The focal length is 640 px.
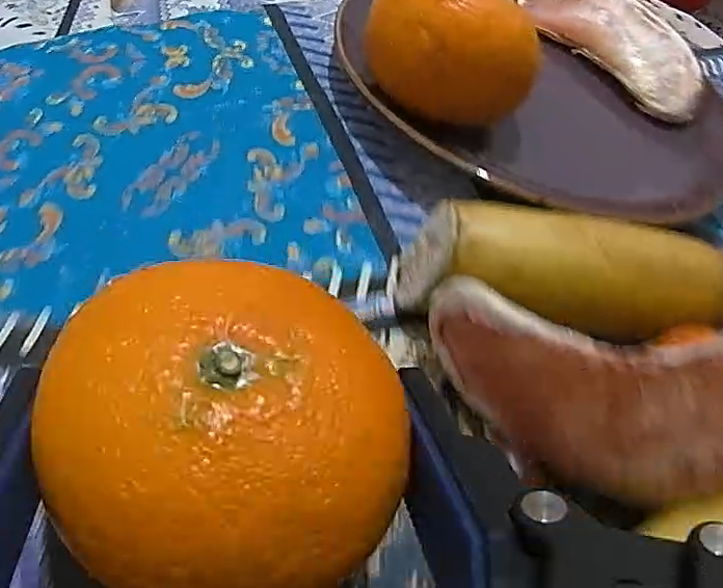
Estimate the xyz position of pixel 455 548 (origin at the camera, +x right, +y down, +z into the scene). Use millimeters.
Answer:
(14, 36, 85)

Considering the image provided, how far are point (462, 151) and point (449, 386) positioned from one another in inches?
3.54

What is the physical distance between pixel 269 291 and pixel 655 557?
0.237ft

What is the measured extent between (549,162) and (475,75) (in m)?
0.06

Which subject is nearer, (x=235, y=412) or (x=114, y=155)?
(x=235, y=412)

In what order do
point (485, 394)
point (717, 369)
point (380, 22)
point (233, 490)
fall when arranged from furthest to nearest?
point (380, 22)
point (485, 394)
point (717, 369)
point (233, 490)

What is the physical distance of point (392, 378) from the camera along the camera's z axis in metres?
0.10

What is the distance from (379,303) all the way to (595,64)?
0.640 feet

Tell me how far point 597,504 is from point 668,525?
2.8 centimetres

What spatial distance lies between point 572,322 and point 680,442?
54 mm

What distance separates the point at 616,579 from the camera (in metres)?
0.07

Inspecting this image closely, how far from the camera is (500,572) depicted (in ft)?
0.25

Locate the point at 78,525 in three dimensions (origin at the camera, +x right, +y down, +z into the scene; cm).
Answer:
(-3.9, 3.4, 8.1)

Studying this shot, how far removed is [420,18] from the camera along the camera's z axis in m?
0.20

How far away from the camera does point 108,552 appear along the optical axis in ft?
0.26

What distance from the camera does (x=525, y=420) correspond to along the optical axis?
163 millimetres

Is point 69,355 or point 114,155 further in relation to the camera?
point 114,155

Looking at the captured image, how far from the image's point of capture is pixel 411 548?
6.05 inches

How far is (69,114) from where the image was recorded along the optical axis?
22.1 cm

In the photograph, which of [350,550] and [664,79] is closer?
[350,550]

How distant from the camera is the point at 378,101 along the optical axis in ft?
0.73

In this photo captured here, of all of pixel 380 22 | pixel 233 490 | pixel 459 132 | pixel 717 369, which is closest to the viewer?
pixel 233 490

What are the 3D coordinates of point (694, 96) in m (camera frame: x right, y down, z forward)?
(0.164, -0.086, 0.266)
